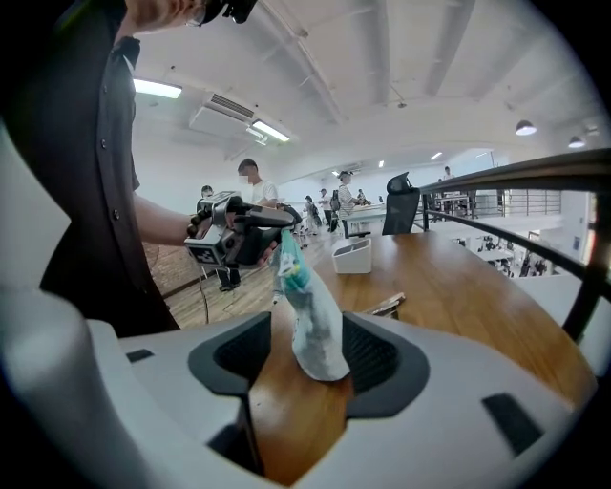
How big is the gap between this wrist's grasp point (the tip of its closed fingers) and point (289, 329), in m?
0.203

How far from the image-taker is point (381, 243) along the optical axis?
672mm

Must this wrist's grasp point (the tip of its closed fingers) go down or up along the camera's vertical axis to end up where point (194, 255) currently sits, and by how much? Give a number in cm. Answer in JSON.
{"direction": "up", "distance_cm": 2.9}

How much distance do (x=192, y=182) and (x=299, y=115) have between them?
298.4 centimetres

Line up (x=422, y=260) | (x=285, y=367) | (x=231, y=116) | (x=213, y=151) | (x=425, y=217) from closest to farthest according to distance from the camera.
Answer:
(x=285, y=367) → (x=422, y=260) → (x=425, y=217) → (x=231, y=116) → (x=213, y=151)

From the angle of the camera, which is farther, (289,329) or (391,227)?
(391,227)

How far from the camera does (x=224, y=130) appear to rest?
2097mm

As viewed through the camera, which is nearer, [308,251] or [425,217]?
[425,217]

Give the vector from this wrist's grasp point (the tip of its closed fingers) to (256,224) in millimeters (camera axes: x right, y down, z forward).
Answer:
(-80, -81, 141)

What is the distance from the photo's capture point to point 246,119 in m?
1.990

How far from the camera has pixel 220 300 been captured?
1837 millimetres

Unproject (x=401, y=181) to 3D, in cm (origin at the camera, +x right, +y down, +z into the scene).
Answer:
(81.7, -49.8, 103.7)

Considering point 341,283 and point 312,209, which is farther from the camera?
point 312,209

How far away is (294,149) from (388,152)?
109.30 inches

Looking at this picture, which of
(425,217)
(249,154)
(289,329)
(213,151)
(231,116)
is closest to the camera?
(289,329)

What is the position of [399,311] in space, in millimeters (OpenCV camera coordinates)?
(182, 138, 232)

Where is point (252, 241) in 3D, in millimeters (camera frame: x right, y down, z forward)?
(-95, 1, 251)

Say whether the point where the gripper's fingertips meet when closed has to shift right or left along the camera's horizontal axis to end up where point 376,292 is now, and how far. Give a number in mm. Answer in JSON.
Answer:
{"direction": "right", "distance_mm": 178}

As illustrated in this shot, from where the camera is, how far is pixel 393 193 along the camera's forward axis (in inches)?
46.85

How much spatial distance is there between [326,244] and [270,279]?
186.0 cm

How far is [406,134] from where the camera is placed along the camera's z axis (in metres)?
2.859

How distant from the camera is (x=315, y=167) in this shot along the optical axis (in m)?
4.100

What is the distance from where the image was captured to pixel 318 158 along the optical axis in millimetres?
3960

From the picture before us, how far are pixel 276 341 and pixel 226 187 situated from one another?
3.945 meters

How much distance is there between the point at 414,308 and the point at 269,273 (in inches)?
98.17

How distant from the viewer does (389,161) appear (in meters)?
3.895

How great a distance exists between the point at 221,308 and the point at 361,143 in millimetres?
4804
